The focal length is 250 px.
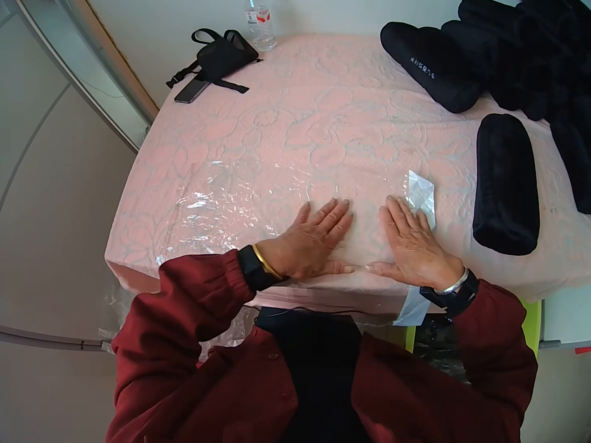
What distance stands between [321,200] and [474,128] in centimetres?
42.7

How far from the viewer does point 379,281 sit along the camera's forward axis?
368 millimetres

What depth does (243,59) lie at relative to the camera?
61.2cm

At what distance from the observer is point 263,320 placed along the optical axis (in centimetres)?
53.0

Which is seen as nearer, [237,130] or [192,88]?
[237,130]

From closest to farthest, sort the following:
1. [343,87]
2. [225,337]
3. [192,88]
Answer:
1. [343,87]
2. [192,88]
3. [225,337]

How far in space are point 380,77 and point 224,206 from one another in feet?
1.67

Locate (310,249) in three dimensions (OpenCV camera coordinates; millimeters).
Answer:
(21, 38, 346)

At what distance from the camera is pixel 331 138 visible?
48.7 cm

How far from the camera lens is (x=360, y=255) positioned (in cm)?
38.9

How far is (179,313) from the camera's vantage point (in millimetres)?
252

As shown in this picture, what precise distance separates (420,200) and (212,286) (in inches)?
14.39

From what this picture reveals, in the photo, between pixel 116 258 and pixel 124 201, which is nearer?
pixel 116 258

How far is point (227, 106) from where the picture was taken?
55.8 cm

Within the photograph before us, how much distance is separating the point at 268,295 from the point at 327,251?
0.805ft

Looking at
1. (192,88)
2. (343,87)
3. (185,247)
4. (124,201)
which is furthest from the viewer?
(192,88)

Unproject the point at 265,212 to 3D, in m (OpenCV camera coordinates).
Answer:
(-0.052, -0.016, 0.433)

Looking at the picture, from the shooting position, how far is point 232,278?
29.1cm

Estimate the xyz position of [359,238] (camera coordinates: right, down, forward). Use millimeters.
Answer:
(104, 27, 399)

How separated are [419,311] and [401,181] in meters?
0.23

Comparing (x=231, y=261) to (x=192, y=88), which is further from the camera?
(x=192, y=88)

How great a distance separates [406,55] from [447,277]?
53.1 cm

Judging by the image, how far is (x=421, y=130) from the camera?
0.47 metres
